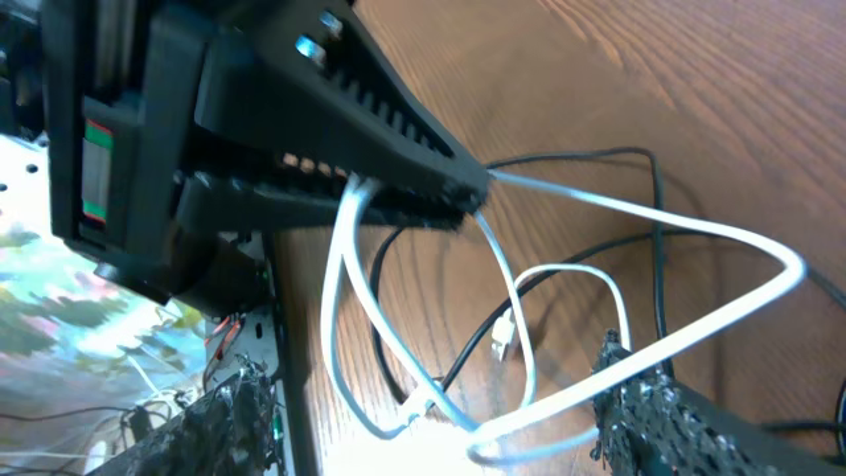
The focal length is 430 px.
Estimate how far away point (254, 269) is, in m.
0.388
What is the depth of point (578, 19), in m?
0.465
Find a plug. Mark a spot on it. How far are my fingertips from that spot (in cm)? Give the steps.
Where the fingertips would meet: pixel (418, 393), depth ~ 9.5 cm
Plug: pixel (504, 332), depth ~ 31.0 cm
Ahead = object depth - fingertip depth = 31.0 - 9.5 = 21.5 cm
Right of the fingertips ~ 6.2 cm
Down from the fingertips ~ 3.5 cm
Total distance = sqrt(ahead**2 + right**2 + down**2) = sqrt(21.5**2 + 6.2**2 + 3.5**2) = 22.6 cm
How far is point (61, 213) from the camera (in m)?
0.099
